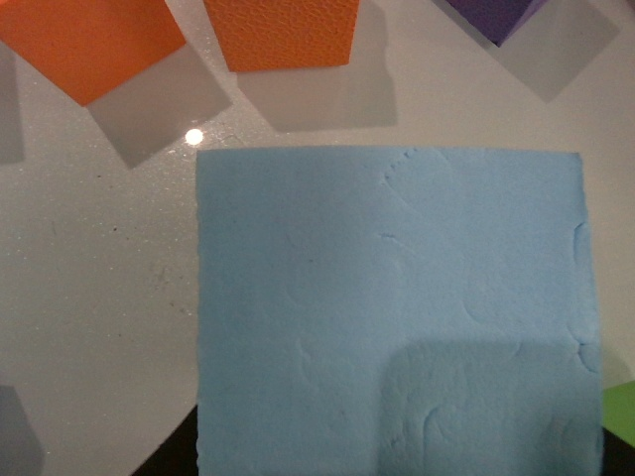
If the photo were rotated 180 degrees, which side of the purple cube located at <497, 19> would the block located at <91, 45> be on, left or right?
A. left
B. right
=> B
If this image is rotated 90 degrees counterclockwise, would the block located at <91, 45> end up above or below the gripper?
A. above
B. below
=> B
